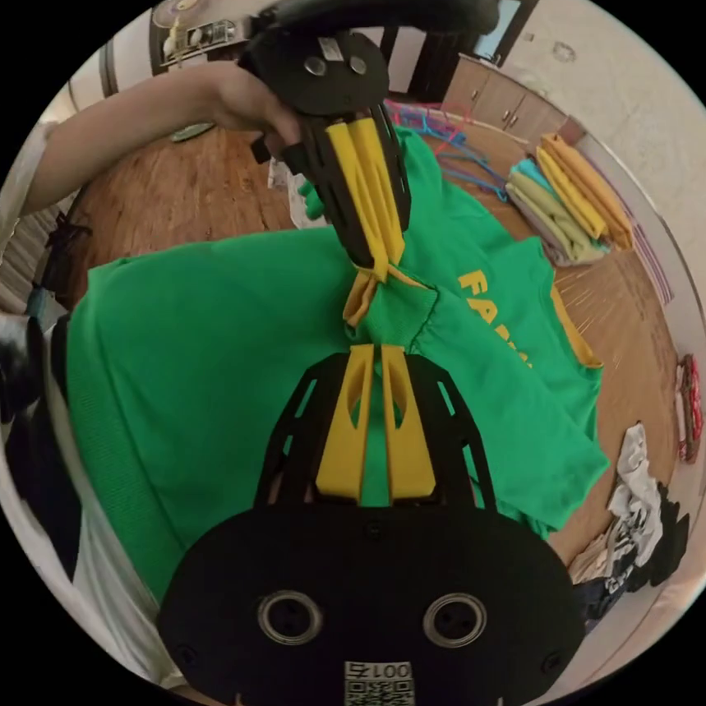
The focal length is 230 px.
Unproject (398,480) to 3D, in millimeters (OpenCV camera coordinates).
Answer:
(13, 37, 60)

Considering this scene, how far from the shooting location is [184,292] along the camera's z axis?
152 millimetres

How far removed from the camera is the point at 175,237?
831 mm

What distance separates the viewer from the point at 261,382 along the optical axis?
0.164 metres

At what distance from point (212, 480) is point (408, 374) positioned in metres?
0.156

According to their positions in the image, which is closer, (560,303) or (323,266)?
(323,266)

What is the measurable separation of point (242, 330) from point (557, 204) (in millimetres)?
573

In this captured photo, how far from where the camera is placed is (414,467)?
0.206 ft

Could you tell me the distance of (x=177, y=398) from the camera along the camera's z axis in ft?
0.443

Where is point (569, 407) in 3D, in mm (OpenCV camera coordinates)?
(329, 86, 249)

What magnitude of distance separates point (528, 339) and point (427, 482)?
31.6 cm

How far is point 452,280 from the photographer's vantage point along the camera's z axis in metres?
0.249

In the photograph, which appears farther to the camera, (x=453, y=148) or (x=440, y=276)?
(x=453, y=148)

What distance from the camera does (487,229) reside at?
310mm

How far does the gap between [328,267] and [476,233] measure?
258 mm

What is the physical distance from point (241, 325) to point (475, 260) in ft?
0.943

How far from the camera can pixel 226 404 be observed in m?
0.151

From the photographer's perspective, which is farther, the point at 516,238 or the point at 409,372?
the point at 516,238

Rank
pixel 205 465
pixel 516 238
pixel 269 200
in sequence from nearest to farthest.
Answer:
pixel 205 465
pixel 516 238
pixel 269 200

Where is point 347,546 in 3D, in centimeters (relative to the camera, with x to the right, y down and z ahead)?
(-0.2, 4.3, 4.2)

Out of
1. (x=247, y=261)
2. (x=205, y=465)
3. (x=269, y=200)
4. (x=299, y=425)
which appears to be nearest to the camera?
(x=299, y=425)

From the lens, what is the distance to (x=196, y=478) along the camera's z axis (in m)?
0.131
